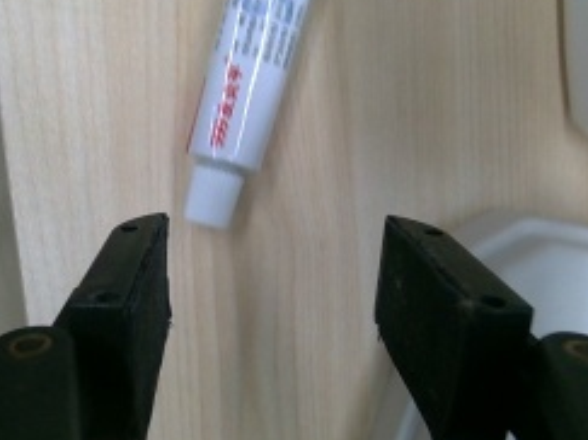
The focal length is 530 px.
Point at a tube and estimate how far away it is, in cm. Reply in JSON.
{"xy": [257, 59], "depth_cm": 14.1}
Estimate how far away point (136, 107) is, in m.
0.160
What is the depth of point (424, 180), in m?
0.164
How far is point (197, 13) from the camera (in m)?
0.158
